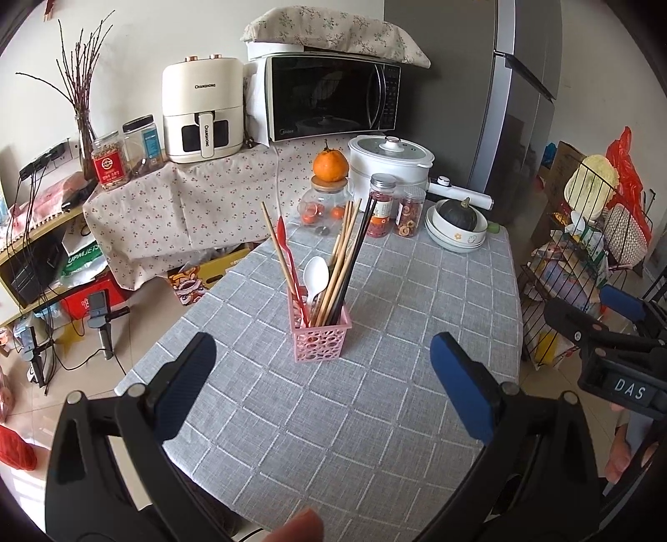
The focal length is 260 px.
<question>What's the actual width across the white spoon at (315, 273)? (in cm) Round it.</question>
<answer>4 cm</answer>
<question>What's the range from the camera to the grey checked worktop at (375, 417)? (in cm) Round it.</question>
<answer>31 cm</answer>
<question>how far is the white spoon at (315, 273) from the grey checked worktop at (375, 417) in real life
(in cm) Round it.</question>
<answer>22 cm</answer>
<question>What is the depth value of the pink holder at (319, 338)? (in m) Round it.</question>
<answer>0.33 m</answer>
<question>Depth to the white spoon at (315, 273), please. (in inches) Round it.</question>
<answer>14 in</answer>
